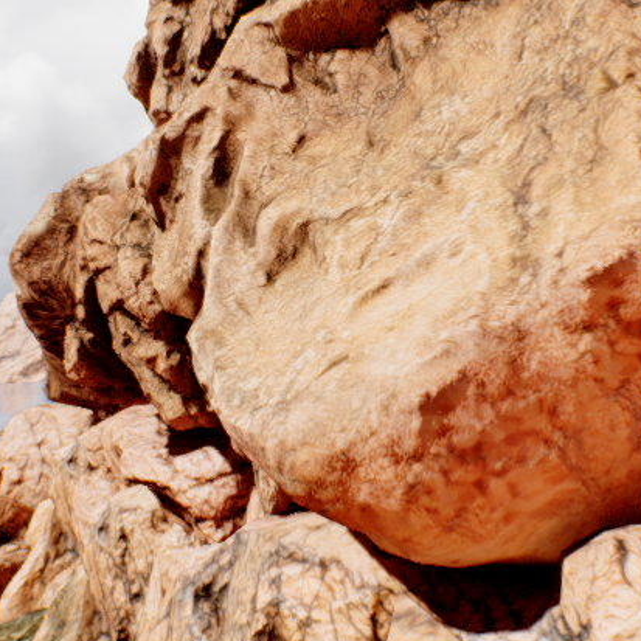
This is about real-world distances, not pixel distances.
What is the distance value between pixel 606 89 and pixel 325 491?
944cm

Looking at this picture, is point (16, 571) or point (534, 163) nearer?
point (534, 163)

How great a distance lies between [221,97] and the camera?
12638 millimetres

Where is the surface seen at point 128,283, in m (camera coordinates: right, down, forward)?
(-5.60, -1.13, 13.97)

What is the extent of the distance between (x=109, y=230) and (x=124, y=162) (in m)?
10.3

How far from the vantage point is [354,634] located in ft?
30.6

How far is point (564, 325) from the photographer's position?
7.83m

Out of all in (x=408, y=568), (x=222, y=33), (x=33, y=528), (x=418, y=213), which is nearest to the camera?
(x=418, y=213)

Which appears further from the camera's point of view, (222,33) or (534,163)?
(222,33)

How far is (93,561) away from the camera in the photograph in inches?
934

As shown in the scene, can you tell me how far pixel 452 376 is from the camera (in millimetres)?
7546

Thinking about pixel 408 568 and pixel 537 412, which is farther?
pixel 408 568

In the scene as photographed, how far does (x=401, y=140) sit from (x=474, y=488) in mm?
7639

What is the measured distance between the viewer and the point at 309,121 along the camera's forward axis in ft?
41.9

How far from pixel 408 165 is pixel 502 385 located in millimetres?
5324

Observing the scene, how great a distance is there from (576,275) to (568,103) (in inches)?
187

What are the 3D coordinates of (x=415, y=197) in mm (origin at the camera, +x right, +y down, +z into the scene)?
(1856, -2485, 9803)

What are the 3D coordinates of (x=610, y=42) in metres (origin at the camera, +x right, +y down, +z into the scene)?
(6.53, -6.33, 11.03)

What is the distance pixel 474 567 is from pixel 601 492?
9.27ft

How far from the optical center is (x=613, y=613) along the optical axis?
7815 millimetres

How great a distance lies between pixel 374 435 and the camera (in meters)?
7.20

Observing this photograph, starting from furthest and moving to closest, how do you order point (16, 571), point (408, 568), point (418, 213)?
point (16, 571) > point (408, 568) > point (418, 213)

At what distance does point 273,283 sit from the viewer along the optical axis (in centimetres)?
1004
